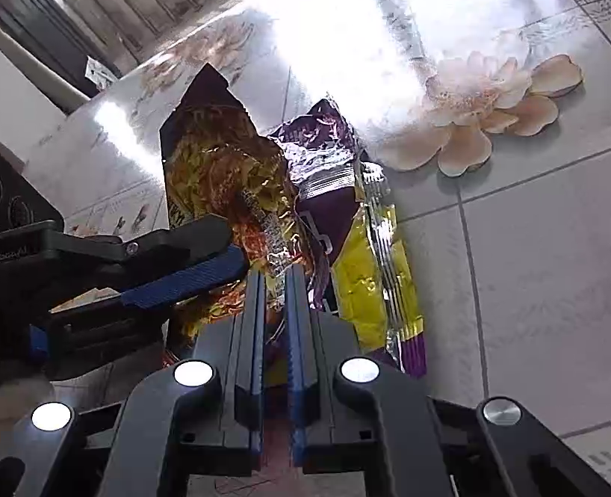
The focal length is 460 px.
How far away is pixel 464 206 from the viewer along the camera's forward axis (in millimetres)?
181

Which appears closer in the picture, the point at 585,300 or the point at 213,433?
the point at 213,433

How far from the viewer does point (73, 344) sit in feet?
0.70

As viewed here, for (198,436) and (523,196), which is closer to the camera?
(198,436)

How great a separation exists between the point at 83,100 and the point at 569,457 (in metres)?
1.71

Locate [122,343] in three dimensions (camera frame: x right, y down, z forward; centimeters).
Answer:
(-9.2, 5.1, 22.1)

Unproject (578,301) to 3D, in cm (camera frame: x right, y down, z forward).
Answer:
(9.2, 2.1, 13.6)

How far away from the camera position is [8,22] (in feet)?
4.26

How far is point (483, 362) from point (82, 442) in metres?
0.12

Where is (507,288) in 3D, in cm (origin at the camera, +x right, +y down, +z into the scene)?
(7.2, 1.6, 15.4)

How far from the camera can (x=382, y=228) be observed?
177 millimetres

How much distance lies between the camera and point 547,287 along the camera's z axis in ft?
0.48

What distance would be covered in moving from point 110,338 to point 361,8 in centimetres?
28.2

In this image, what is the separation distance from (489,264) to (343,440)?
114mm

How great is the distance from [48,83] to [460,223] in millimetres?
1604

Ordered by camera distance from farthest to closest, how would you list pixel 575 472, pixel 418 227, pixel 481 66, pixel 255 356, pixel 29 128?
pixel 29 128, pixel 481 66, pixel 418 227, pixel 255 356, pixel 575 472

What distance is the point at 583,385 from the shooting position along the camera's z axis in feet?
0.40

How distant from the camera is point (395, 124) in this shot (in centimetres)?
22.8

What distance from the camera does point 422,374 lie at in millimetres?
147

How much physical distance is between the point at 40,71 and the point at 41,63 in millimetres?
32

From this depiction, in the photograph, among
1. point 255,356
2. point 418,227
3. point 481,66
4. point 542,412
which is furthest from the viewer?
point 481,66

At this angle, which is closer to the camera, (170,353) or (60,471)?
(60,471)

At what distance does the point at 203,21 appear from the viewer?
2049 millimetres
